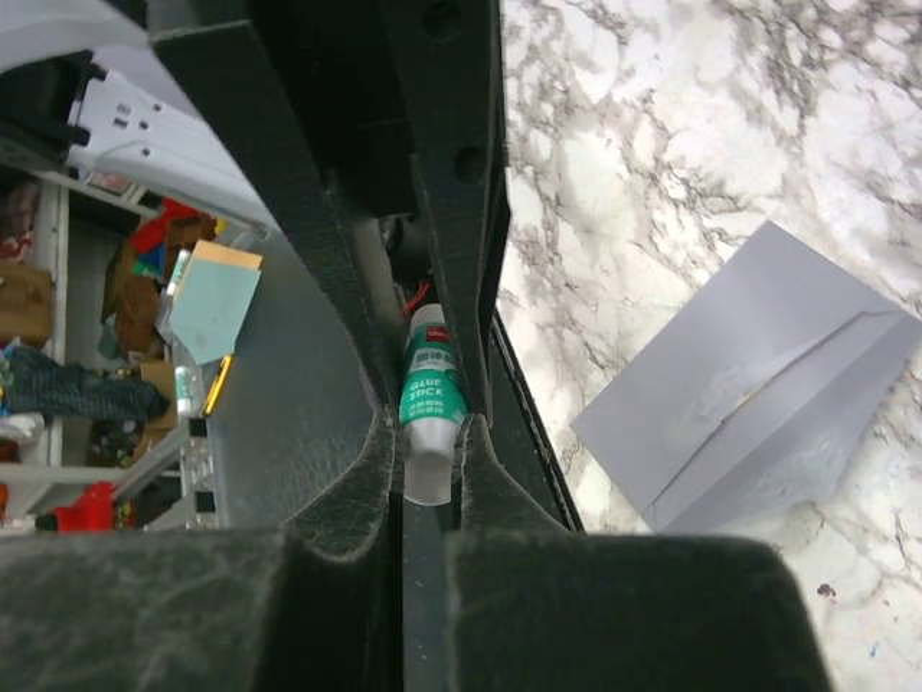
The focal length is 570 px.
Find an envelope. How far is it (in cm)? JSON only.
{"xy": [738, 418], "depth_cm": 40.1}
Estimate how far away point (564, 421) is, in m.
0.487
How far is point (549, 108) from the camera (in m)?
0.566
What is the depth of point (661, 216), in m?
0.468
